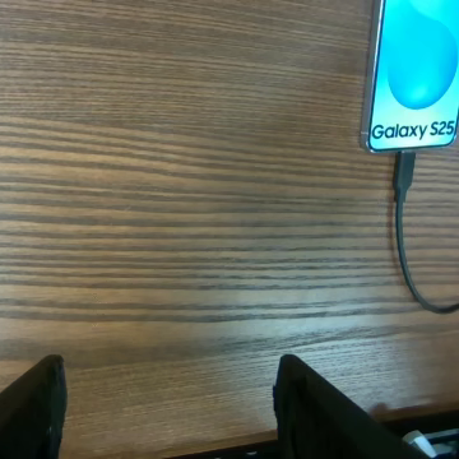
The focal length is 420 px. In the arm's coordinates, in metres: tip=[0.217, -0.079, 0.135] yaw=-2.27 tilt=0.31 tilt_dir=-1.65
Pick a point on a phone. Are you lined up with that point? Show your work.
Phone: pixel (423, 29)
Where the gripper would land: (105, 219)
Gap right in the image ≈ 0.192 m
Gap up in the image ≈ 0.109 m
Image right, in the arm's axes = (cos(yaw), sin(yaw)) = (cos(-2.27), sin(-2.27)) = (-0.644, -0.765)
Image up, in the arm's axes = (-sin(yaw), cos(yaw)) = (0.765, -0.644)
Move = gap right × image right + gap up × image up = 0.192 × (-0.644, -0.765) + 0.109 × (0.765, -0.644) = (-0.040, -0.217) m
Target = tip + move = (0.217, -0.079) + (-0.040, -0.217) = (0.177, -0.296) m
Distance to move = √((-0.040)² + (-0.217)²) = 0.221 m
Lined up (within 0.02 m)? 0.221 ≥ 0.02, so no
